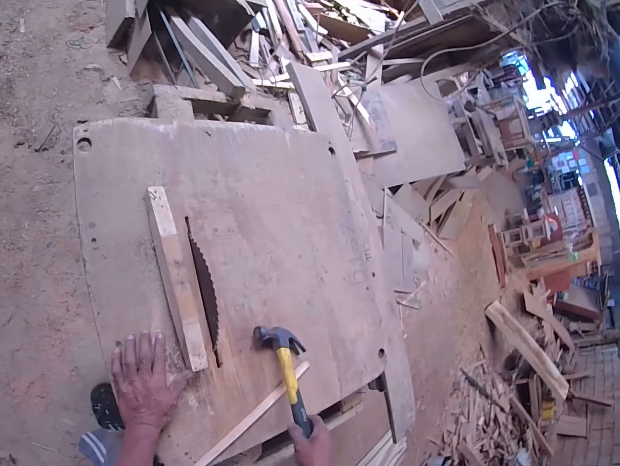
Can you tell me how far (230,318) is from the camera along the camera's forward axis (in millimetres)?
648

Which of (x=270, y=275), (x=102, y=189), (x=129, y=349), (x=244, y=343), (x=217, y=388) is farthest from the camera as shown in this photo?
(x=270, y=275)

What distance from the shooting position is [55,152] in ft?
3.400

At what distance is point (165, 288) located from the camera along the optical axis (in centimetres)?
55.4

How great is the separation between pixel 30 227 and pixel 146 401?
101.2 centimetres

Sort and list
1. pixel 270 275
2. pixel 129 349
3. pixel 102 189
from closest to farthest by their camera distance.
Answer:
pixel 129 349 → pixel 102 189 → pixel 270 275

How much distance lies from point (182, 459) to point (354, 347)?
52.6cm

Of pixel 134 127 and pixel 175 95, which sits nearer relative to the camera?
pixel 134 127

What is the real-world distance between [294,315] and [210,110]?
64.3 cm

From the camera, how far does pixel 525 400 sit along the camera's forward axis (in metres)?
3.484

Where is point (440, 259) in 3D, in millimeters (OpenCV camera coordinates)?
(1318, 238, 3136)

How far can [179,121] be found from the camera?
67.8 cm

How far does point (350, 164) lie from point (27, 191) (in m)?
1.289

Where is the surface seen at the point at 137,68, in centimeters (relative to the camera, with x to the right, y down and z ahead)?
(-80.1, -83.1, 131.3)

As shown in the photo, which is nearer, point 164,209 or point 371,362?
point 164,209

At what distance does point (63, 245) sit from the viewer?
1.056 m

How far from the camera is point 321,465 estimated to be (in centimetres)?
47.7

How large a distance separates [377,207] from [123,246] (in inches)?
74.81

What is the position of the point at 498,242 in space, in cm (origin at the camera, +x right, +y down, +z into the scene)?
(298.7, 8.4, 458.0)

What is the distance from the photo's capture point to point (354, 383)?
0.836 metres

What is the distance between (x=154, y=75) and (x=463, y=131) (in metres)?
2.426

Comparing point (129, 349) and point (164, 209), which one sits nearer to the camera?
point (129, 349)

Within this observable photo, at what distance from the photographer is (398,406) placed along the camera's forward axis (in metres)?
1.071
